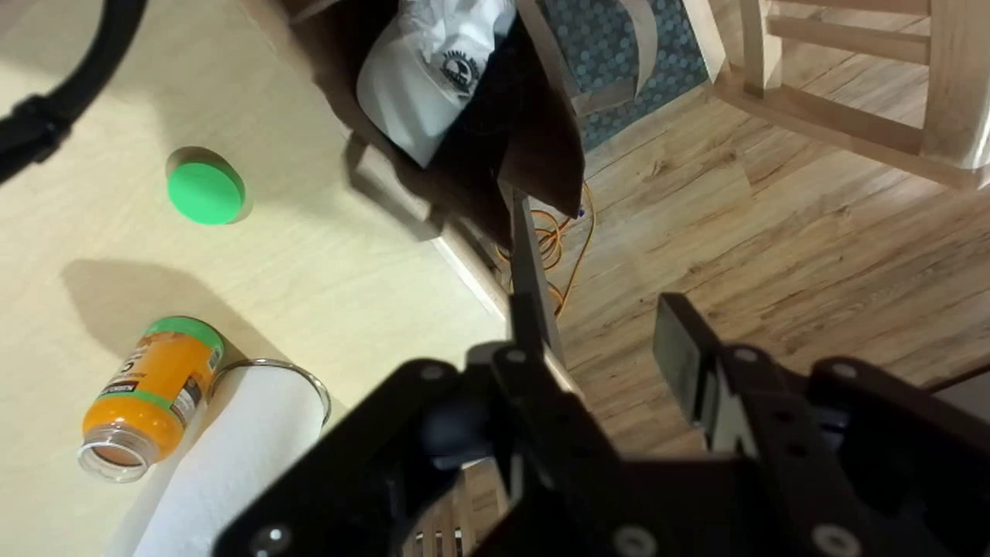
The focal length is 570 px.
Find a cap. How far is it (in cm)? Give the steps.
Pixel: (204, 184)
Endpoints: (168, 193), (244, 193)
Size in the image = 244 - 168 = 76 px
True size ≈ 7.4 cm
Depth = focal length * true size / size in the image = 570 * 7.4 / 76 = 55.5 cm
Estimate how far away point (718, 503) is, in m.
0.087
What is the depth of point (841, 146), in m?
0.654
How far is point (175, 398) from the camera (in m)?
0.588
